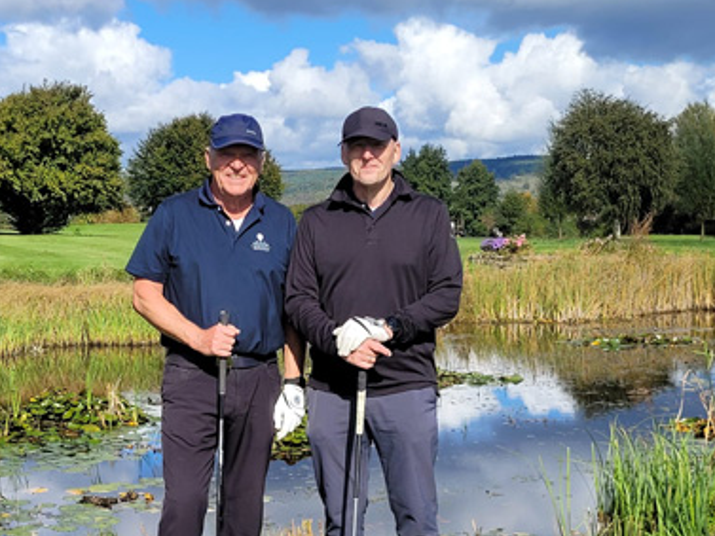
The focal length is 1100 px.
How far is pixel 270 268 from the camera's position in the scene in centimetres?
441

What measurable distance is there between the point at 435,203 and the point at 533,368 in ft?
43.9

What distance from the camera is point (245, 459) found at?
14.4ft

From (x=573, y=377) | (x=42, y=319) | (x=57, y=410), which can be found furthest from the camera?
(x=42, y=319)

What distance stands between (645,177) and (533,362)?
3623cm

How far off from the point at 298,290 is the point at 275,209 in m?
0.45

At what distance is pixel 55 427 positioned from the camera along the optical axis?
41.1 ft

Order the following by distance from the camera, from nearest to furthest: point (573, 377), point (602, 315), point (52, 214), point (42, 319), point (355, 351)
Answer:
point (355, 351) → point (573, 377) → point (42, 319) → point (602, 315) → point (52, 214)

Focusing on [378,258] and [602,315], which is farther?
[602,315]

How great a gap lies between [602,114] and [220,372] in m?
50.0

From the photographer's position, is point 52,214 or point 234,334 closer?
point 234,334

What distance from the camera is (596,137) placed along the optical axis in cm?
5184

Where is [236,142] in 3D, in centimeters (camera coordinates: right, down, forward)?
(-48, -49, 431)

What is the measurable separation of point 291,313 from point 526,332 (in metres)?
18.6

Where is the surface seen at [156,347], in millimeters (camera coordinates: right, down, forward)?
(-3974, 1571, 21494)

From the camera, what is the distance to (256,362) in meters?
4.39

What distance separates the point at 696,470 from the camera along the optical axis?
6.63 metres

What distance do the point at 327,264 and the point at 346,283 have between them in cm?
11

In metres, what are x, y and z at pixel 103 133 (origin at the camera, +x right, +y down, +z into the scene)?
(-11.35, -6.02, 48.82)

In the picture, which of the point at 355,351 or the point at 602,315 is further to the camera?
the point at 602,315

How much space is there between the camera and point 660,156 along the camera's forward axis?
172ft

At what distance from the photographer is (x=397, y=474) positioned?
4.35 metres

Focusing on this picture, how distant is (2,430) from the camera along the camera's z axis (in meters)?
12.0
